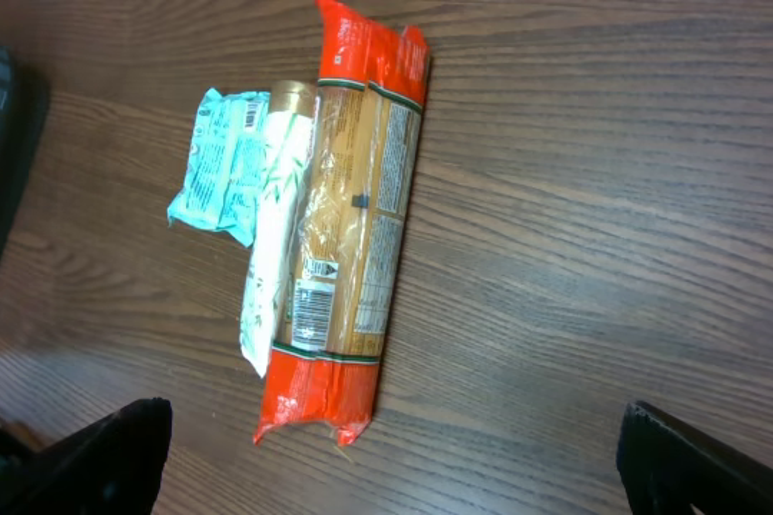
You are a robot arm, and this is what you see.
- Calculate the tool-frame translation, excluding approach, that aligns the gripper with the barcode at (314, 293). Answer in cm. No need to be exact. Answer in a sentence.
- It's 5cm to the left and 8cm down in the gripper's frame.
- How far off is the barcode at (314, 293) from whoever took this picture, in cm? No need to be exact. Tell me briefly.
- Roughly 30cm.
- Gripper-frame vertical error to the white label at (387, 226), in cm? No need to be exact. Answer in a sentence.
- It's 4cm down in the gripper's frame.
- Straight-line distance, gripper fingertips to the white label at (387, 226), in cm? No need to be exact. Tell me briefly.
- About 24cm.
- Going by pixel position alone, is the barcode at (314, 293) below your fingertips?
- No.
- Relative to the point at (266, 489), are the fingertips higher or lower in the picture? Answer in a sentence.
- In the picture, the fingertips appear higher than the point at (266, 489).
